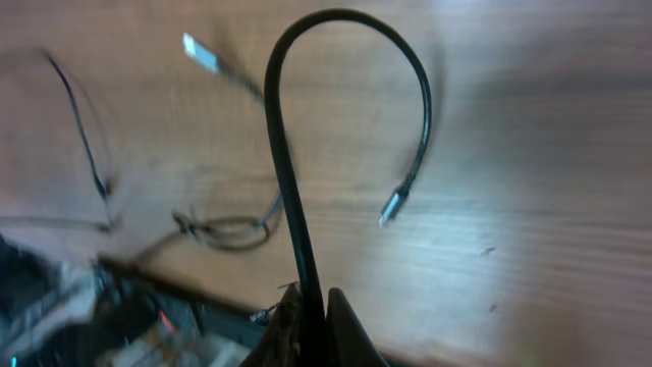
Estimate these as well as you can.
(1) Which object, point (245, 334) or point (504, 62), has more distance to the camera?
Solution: point (245, 334)
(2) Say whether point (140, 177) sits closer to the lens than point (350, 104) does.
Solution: no
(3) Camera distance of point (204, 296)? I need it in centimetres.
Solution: 48.1 centimetres
